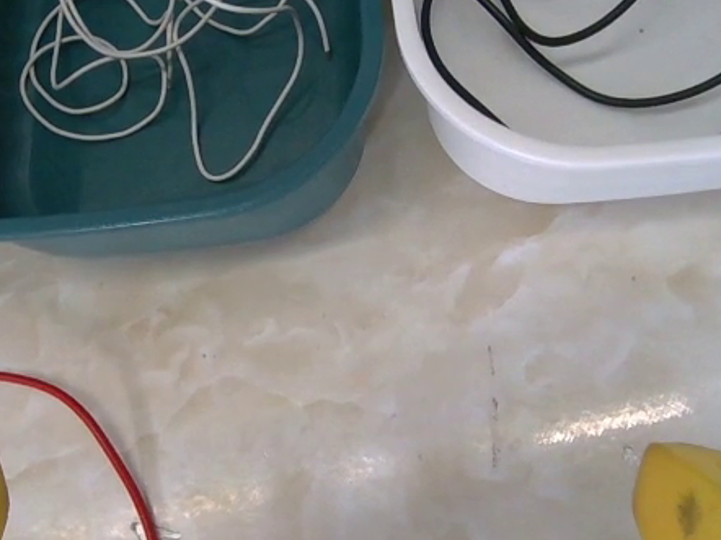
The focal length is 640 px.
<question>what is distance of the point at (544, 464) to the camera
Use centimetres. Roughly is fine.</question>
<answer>Close to 20 centimetres.</answer>
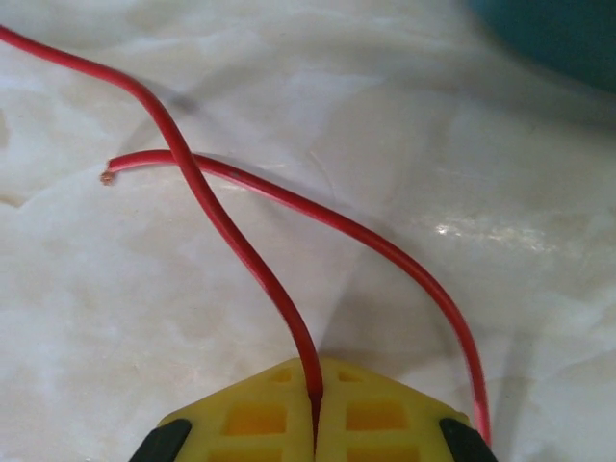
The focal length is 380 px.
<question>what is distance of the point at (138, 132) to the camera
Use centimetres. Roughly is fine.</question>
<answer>Close to 9 centimetres.</answer>
